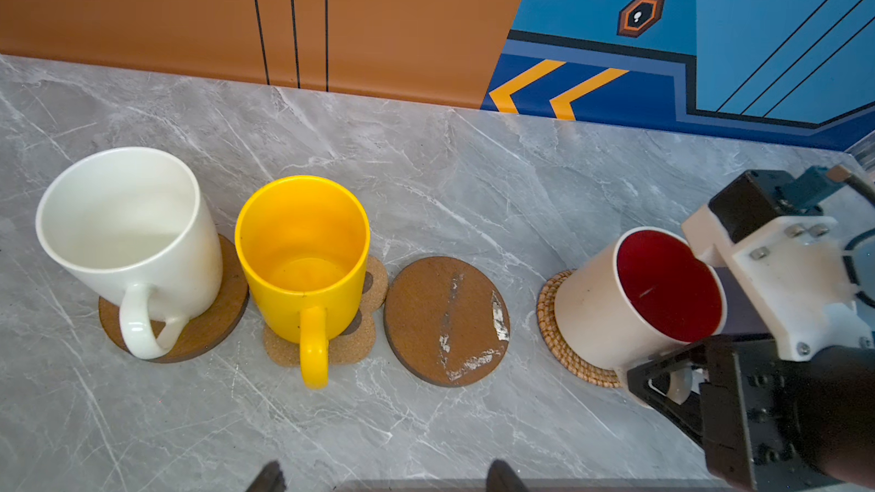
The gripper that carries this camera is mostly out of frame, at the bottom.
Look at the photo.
Prompt: How far are the tips of the gripper jaws from the rattan coaster located at (x=584, y=371) (centimeters)?
Response: 28.0 cm, roughly.

Prompt: After a 9.3 cm push forward along its pointing axis, is the end effector still shy of the white mug located at (x=665, y=298)?
Response: Yes.

Prompt: How close are the fingertips to the yellow mug located at (x=302, y=227), distance-wise (centimeters)?
Response: About 21.2 cm.

Prompt: Do I correct left or right to get aligned with the white mug located at (x=665, y=298)?
Response: Right, judging by the image.

